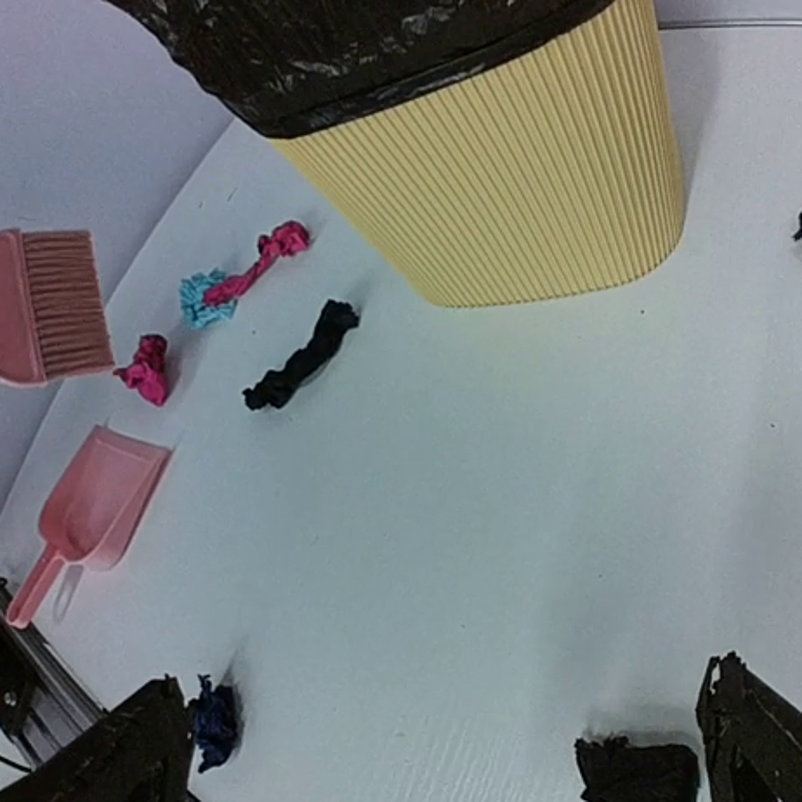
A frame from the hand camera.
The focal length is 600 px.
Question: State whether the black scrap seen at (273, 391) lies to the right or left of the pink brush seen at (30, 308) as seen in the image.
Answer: right

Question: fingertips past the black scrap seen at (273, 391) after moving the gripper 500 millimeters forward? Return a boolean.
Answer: True

